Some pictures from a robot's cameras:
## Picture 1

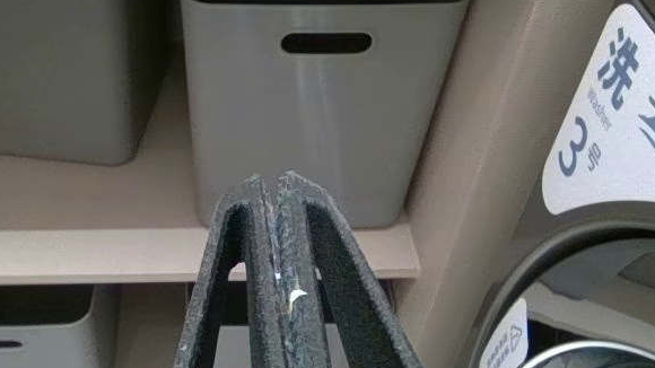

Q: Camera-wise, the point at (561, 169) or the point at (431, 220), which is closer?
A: the point at (561, 169)
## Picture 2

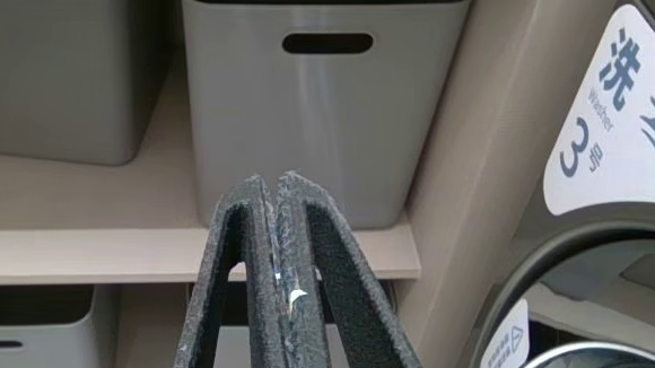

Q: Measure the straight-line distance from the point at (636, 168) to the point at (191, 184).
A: approximately 22.2 in
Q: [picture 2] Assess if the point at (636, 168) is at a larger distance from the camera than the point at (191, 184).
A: no
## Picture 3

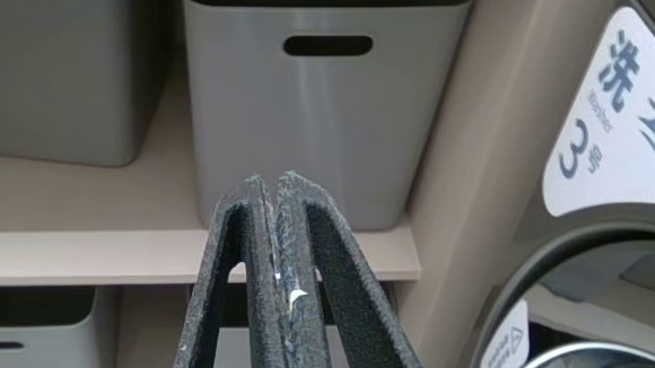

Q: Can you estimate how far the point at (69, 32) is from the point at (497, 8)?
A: approximately 16.7 in
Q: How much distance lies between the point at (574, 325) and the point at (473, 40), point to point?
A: approximately 10.8 in
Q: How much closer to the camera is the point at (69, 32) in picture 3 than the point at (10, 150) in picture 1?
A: 4.8 in
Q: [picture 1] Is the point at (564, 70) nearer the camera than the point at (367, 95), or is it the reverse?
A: the point at (564, 70)
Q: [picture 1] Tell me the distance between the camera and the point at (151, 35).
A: approximately 35.1 in
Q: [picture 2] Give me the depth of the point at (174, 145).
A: approximately 37.0 in
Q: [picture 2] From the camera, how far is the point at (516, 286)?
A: approximately 23.8 in
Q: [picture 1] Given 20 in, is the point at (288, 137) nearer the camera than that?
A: no
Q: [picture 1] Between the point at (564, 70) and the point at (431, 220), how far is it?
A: approximately 9.9 in
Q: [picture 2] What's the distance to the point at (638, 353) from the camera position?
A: approximately 18.5 in
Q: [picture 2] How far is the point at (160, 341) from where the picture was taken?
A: approximately 46.5 in
